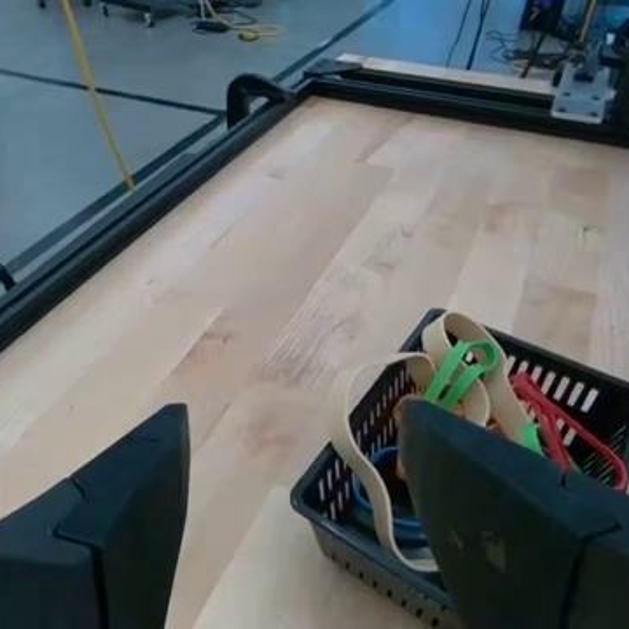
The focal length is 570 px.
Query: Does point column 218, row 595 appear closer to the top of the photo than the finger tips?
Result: No.
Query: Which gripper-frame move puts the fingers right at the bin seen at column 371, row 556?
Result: The hand-frame displacement from the fingertips to the bin seen at column 371, row 556 is 4.0 centimetres right, 10.2 centimetres down and 7.4 centimetres forward.
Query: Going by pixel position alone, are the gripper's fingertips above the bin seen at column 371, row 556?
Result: Yes.
